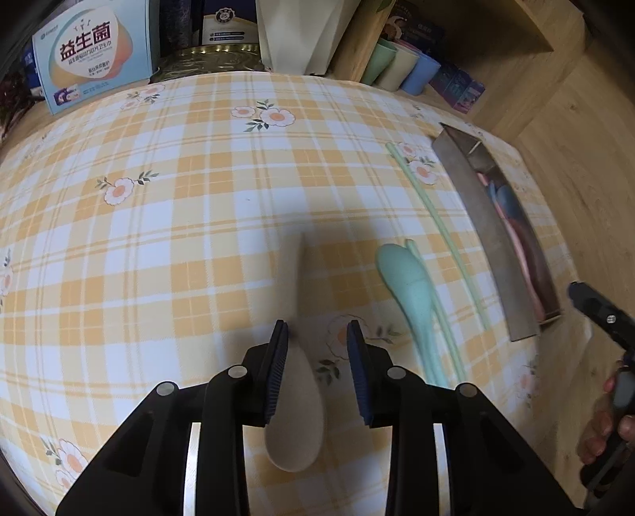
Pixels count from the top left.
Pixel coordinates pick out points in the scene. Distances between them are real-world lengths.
<question>Distance between pixel (418, 159) and pixel (229, 156) please
No need to be exact.</question>
<answer>That's roughly 21 centimeters.</answer>
<question>Of pixel (371, 319) and pixel (307, 106), which sits deeper in the scene?</question>
<answer>It's pixel (307, 106).</answer>
<question>Say the depth of pixel (418, 159). No need to be exact.</question>
<answer>Depth: 26 centimeters.</answer>
